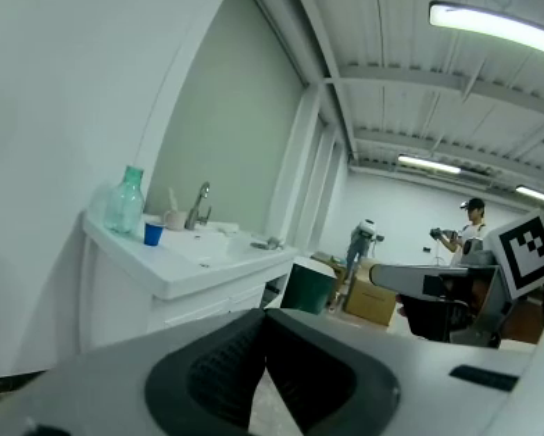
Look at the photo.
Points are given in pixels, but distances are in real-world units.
Q1. Can you estimate how far the spot at (x=131, y=229) is from the spot at (x=249, y=53)?
A1. I get 1.49 m.

Q2. Can you estimate how far the spot at (x=102, y=84) is from the spot at (x=185, y=111)?
A2. I get 0.51 m.

Q3. Can you estimate how far the spot at (x=211, y=127) is from the spot at (x=354, y=54)?
A3. I get 2.05 m.

Q4. From where this photo was taken, how far away is the spot at (x=185, y=111)?
A4. Approximately 1.01 m.

Q5. Camera-wise, the spot at (x=354, y=54) or the spot at (x=383, y=156), which is closer?
A5. The spot at (x=354, y=54) is in front.

Q6. So how far away from us is the spot at (x=249, y=53) in this picture?
A6. 1.32 m.

